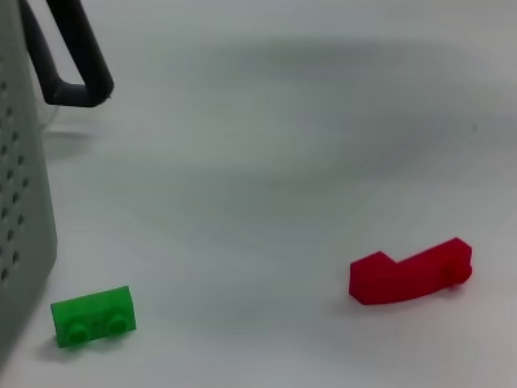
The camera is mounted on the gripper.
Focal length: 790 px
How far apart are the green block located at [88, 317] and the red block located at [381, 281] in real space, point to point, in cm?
about 11.5 centimeters
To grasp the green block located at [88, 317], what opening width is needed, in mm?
about 17 millimeters
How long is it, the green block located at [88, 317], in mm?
about 30 millimeters
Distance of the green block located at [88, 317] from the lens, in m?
about 0.305 meters
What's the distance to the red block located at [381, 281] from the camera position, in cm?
about 31.0 centimeters
